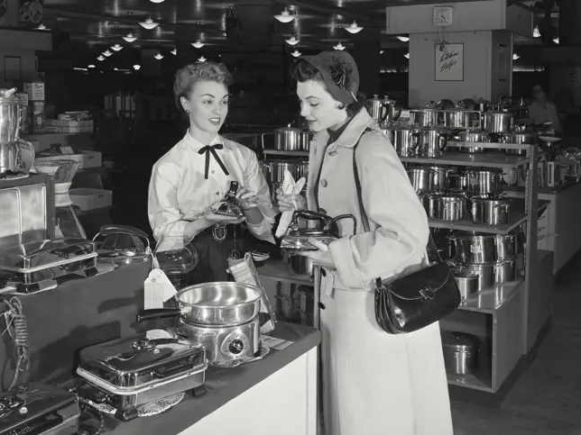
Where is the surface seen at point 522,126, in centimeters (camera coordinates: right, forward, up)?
(213, 686, 84)

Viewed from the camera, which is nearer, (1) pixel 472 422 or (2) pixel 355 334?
(2) pixel 355 334

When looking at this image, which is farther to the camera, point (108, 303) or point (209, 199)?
point (209, 199)

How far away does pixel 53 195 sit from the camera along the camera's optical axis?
2.11 m

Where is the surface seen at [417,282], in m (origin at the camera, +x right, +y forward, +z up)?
(0.44, 2.60, -0.23)

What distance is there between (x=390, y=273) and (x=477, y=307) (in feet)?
5.75

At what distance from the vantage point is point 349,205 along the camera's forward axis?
2.61 m

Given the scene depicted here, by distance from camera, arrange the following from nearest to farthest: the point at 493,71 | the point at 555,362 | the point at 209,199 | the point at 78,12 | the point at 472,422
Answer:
the point at 209,199 → the point at 472,422 → the point at 555,362 → the point at 493,71 → the point at 78,12

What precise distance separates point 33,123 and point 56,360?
8432 millimetres

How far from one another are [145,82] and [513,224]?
2636cm

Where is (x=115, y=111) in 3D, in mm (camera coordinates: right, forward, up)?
(-5568, 23735, 3395)

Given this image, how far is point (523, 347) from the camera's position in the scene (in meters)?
4.80

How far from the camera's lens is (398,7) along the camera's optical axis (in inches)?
364

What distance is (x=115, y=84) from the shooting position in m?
30.1

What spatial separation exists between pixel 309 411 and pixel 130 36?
2086 cm

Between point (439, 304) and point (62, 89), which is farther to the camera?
point (62, 89)

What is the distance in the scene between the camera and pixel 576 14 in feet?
52.6

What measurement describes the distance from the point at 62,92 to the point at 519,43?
16.5 meters

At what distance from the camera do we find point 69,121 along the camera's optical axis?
32.3 feet

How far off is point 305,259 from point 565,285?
12.3 feet

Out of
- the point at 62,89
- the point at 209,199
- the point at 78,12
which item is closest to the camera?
the point at 209,199

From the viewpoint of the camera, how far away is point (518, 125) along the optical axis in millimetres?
6858

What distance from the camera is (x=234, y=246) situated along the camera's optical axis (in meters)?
3.19
